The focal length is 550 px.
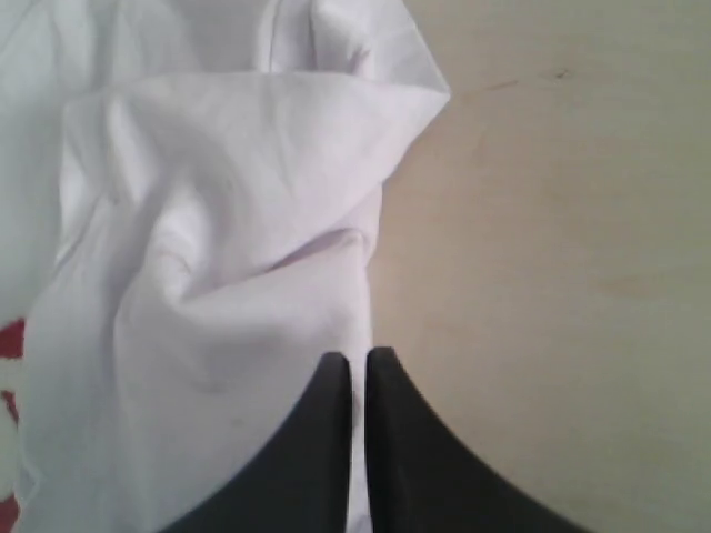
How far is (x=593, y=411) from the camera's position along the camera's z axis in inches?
5.18

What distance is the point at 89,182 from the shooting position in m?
0.193

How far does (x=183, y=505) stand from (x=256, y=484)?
9.7 centimetres

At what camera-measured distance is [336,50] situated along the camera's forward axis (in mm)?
171

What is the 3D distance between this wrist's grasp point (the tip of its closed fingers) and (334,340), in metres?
0.032

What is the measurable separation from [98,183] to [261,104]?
0.239 feet

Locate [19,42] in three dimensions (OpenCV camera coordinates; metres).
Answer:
(-0.136, -0.081, 0.223)

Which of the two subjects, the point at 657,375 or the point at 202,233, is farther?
the point at 202,233

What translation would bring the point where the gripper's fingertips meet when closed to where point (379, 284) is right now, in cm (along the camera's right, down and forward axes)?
(0.5, -2.1, 3.7)

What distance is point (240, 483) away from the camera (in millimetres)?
71

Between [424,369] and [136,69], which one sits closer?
[424,369]

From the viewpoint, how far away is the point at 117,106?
0.582ft

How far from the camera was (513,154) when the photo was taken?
0.156 meters

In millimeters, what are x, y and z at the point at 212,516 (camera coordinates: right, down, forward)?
(-16, 31, 63)

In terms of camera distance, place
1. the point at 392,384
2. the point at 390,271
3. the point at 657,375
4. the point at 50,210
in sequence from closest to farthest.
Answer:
1. the point at 392,384
2. the point at 657,375
3. the point at 390,271
4. the point at 50,210

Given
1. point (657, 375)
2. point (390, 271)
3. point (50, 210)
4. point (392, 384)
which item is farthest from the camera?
point (50, 210)

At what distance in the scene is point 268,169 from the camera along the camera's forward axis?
0.157 metres

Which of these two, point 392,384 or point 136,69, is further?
point 136,69

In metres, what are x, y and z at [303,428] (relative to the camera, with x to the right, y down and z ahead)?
(-0.008, 0.029, 0.085)

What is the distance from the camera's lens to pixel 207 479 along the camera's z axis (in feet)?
0.495

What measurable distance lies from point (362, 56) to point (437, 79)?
0.024 m

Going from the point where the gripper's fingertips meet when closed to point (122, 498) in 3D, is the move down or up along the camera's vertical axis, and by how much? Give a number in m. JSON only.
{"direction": "down", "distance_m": 0.040}

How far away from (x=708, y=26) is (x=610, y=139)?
0.046m

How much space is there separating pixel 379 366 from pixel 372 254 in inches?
2.32

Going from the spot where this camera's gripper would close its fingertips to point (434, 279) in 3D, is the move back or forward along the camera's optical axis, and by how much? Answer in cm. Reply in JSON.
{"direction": "forward", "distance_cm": 3.3}

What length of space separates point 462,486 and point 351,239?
97mm

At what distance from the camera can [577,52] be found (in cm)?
16.5
